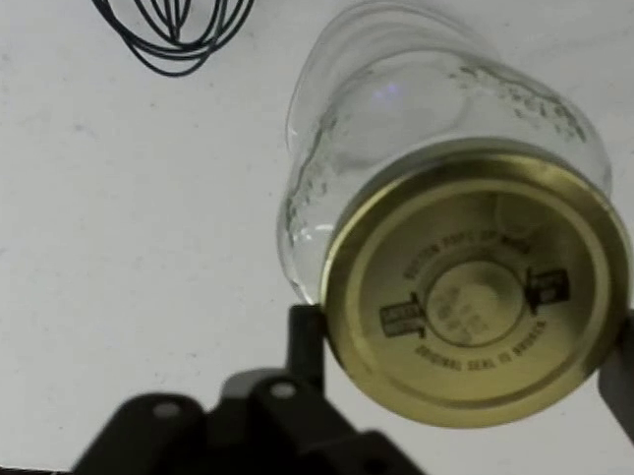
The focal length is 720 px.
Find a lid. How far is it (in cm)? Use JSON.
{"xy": [478, 272], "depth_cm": 14.9}
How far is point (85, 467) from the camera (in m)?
0.099
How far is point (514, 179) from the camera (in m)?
0.141
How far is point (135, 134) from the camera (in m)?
0.312
